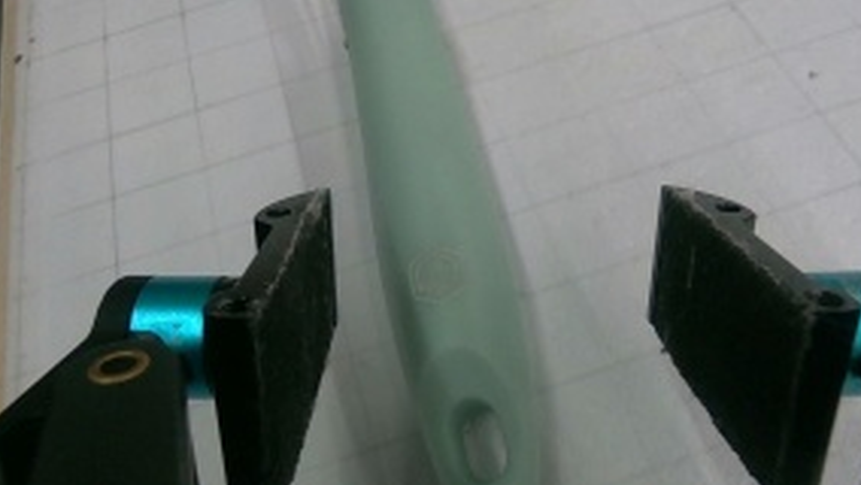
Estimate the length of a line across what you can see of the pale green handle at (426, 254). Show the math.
True span ≈ 2.3 cm
Edge pixels: (380, 264), (508, 238)
Span in pixels = √((508 − 380)² + (264 − 238)²) = 131 px
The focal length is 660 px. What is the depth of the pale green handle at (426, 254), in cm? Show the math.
Distance = focal length × true span / span in pixels = 660 × 2.3 / 131 = 11.6 cm
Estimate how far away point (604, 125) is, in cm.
15.7
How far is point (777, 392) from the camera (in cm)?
6.4
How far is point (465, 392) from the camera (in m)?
0.11
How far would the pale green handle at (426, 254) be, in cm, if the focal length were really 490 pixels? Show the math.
Distance = focal length × true span / span in pixels = 490 × 2.3 / 131 = 8.6 cm
